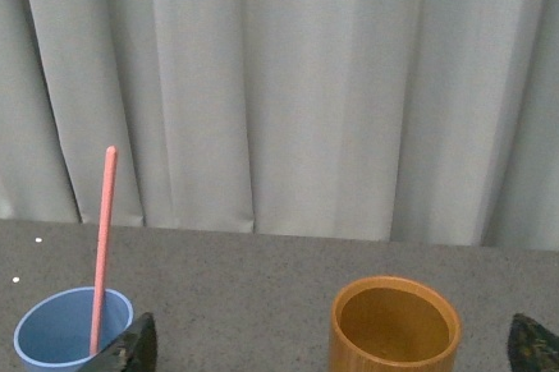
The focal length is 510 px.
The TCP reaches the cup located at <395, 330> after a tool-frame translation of 75mm to the right, 189mm down and 200mm forward.
